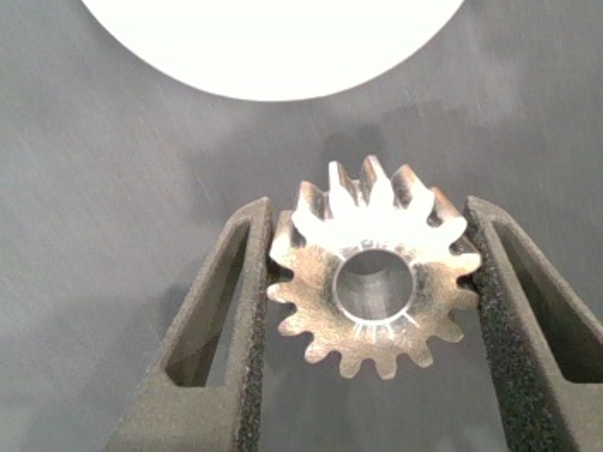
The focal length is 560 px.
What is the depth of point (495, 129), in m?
0.172
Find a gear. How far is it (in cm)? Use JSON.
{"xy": [396, 290], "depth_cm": 10.8}
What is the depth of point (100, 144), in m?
0.173
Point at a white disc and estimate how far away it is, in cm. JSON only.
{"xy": [269, 16], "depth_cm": 16.3}
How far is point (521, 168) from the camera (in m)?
0.174
